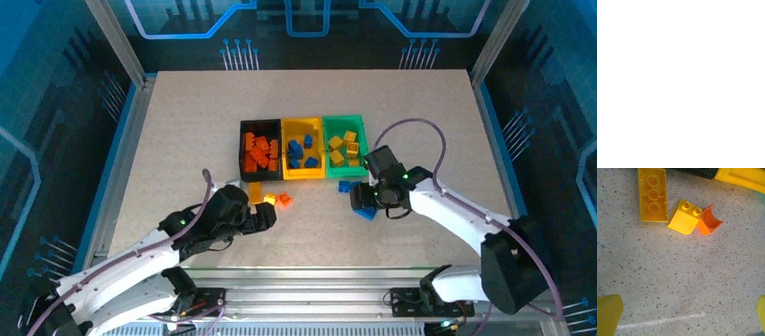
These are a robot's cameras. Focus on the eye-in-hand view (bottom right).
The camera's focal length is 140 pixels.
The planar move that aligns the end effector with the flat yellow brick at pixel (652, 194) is 43 mm left and 60 mm up.
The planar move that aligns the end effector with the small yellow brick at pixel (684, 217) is 6 mm left and 35 mm up.
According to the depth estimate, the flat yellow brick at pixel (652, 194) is 158 mm from the camera.
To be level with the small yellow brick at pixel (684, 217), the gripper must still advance 101 mm.
